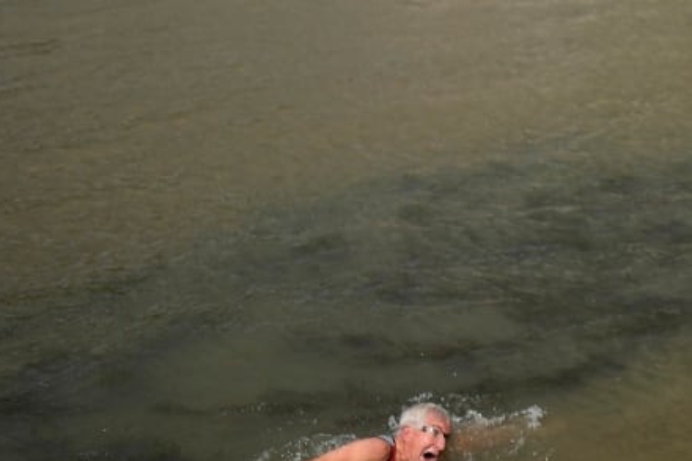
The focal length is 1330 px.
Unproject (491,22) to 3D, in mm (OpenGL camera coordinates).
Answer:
(1348, 1923, -12236)

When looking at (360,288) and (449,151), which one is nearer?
(360,288)

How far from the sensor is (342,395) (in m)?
4.91

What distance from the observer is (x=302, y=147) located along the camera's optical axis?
822 centimetres

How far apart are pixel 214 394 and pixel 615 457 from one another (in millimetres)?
1481

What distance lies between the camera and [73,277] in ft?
19.9

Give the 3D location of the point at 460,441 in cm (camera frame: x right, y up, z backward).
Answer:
(39, -72, -454)

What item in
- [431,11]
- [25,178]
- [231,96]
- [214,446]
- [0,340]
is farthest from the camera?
[431,11]

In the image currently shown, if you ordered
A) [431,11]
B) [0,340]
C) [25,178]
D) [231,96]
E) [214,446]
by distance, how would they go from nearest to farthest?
[214,446], [0,340], [25,178], [231,96], [431,11]

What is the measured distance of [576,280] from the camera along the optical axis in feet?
19.4

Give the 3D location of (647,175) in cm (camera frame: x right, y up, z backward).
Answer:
(170, 31, -747)

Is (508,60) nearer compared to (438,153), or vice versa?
(438,153)

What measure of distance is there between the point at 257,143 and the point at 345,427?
385 cm

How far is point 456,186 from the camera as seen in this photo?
7319mm

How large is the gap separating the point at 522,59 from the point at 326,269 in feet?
16.4

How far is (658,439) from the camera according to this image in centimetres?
457

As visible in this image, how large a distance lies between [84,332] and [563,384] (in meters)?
1.97

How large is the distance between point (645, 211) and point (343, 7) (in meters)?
6.85

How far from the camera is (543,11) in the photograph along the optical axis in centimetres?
1274

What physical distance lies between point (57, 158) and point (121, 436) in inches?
145

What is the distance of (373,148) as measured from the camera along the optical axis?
322 inches

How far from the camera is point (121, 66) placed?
10.5 m

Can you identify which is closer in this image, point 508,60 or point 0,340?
point 0,340
